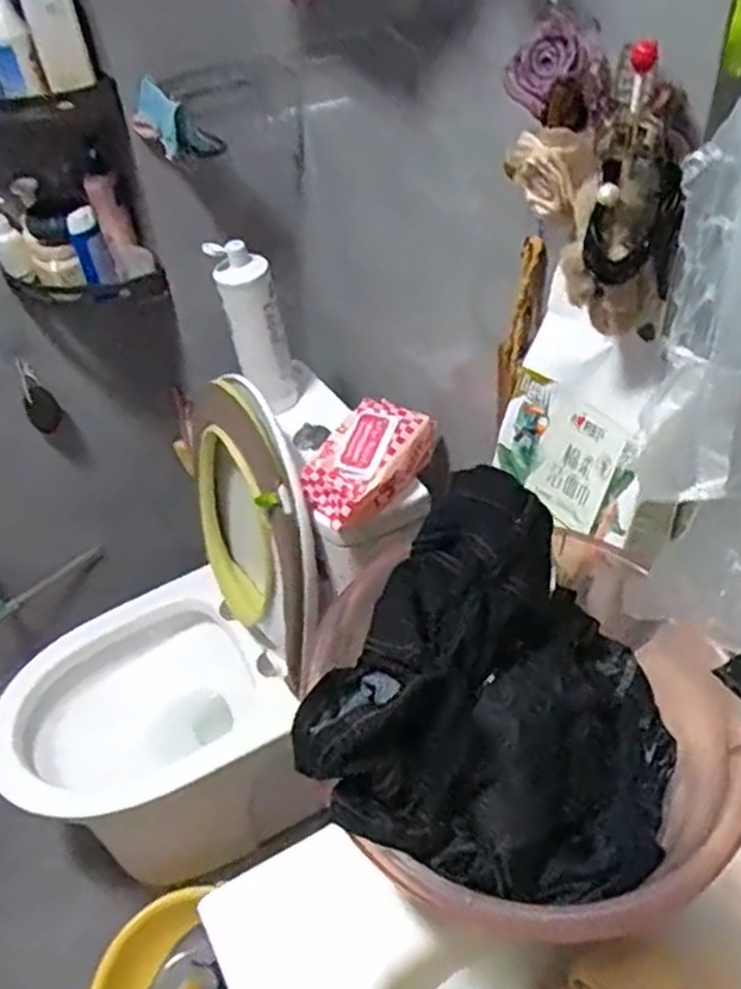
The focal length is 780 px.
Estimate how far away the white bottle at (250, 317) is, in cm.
107.7
